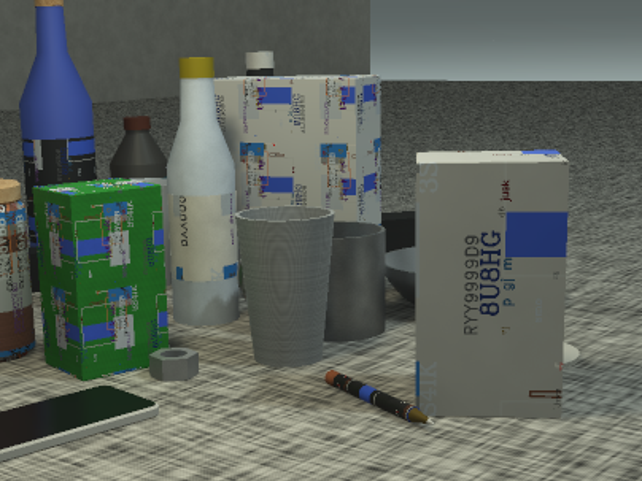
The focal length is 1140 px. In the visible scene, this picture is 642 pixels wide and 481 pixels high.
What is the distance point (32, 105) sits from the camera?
3.811ft

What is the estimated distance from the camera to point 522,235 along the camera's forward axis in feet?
2.364

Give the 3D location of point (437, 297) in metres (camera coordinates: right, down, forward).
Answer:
(0.075, 0.037, 0.732)

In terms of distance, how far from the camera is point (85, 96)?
1184 millimetres

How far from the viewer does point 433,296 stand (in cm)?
73.2

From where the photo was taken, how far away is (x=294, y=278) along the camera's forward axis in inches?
33.26

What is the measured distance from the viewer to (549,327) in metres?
0.729

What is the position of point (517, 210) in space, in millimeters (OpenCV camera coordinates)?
(122, -19, 718)

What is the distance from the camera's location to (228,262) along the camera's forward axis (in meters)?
0.995

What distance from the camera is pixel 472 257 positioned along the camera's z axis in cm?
72.6

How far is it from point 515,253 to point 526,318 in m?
0.043

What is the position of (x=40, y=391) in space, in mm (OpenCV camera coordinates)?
(-204, 109, 811)

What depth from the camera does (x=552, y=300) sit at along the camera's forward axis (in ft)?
2.382
